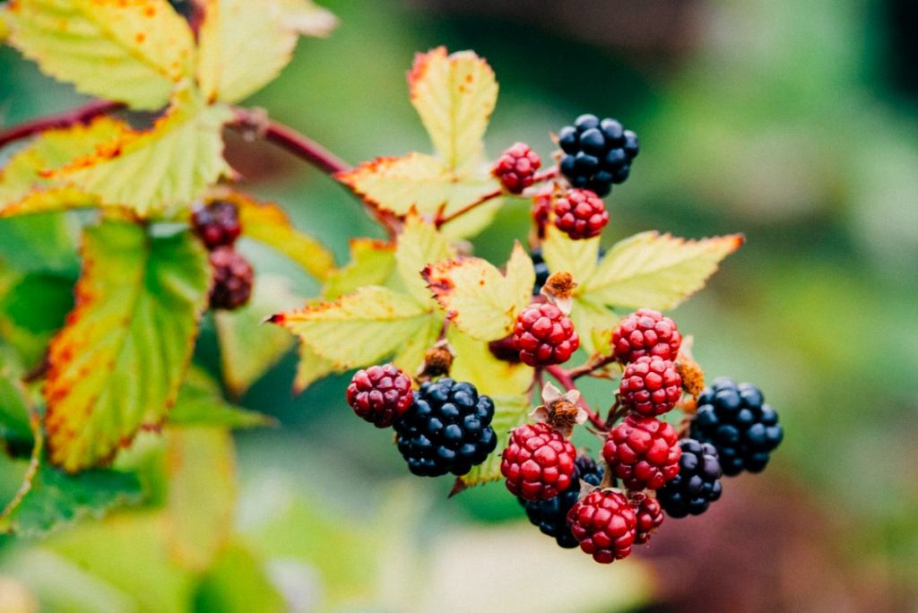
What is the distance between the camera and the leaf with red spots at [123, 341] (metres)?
0.314 metres
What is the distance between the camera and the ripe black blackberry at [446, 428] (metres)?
0.241 metres
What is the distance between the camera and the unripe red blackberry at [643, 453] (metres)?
0.244 metres
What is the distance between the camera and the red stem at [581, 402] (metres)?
0.257 metres
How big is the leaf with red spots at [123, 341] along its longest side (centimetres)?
6.0 centimetres
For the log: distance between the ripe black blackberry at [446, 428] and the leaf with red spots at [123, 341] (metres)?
0.108 metres
